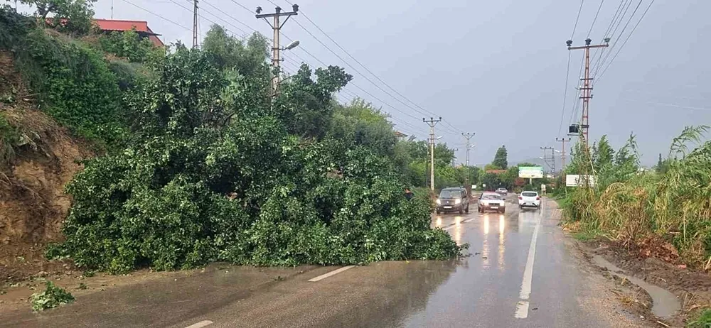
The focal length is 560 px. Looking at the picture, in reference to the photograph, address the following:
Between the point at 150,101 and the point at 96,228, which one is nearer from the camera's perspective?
the point at 96,228

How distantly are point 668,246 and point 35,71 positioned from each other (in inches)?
638

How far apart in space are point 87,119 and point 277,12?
1017cm

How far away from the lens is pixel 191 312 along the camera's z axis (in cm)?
759

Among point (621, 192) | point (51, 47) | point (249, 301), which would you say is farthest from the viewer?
point (621, 192)

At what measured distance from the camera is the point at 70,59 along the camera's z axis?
1470 centimetres

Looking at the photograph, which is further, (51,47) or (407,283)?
(51,47)

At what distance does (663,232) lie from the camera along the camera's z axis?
13.8 m

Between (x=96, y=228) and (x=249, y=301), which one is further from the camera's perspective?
(x=96, y=228)

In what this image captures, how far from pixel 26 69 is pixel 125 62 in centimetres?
555

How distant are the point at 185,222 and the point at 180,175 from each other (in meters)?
1.24

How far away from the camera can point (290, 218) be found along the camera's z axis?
40.4ft

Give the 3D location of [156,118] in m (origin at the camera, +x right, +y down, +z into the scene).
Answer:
(-4.77, -1.08, 13.37)

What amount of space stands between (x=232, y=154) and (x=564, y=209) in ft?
63.2

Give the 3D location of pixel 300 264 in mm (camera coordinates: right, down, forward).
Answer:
(-1160, 2117, 11766)

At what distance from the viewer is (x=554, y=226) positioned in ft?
84.1

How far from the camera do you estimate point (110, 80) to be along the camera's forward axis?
1587cm

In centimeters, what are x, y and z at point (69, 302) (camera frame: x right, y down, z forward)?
(-415, 202, 811)

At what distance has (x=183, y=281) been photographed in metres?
10.0

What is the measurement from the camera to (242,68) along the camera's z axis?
1089 inches

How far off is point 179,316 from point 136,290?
2.27 meters

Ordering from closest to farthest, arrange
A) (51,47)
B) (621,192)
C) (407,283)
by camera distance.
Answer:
(407,283), (51,47), (621,192)

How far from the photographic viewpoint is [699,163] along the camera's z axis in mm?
13336
